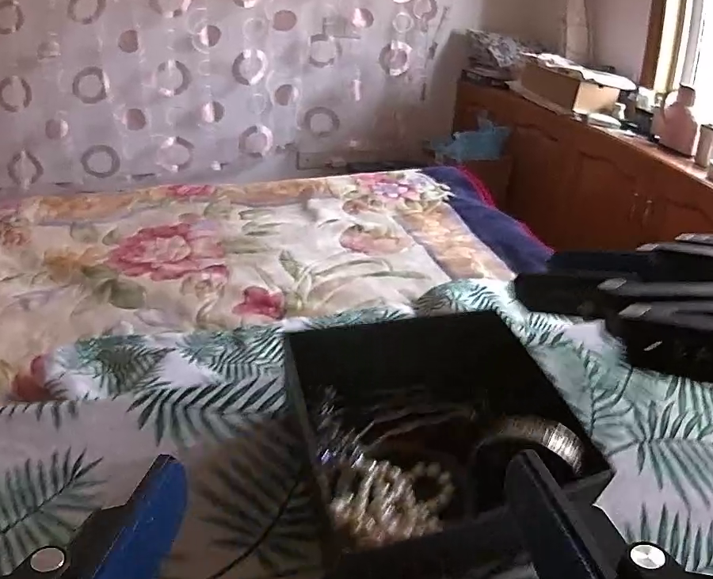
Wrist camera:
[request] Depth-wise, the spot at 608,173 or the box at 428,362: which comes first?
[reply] Looks like the box at 428,362.
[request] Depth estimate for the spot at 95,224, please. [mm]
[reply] 1085 mm.
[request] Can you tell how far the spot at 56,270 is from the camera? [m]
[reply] Its depth is about 0.891 m.
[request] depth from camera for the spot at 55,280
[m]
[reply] Roughly 0.858 m.
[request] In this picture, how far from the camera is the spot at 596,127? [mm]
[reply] About 1476 mm from the camera.
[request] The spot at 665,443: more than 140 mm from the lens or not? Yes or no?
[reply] yes
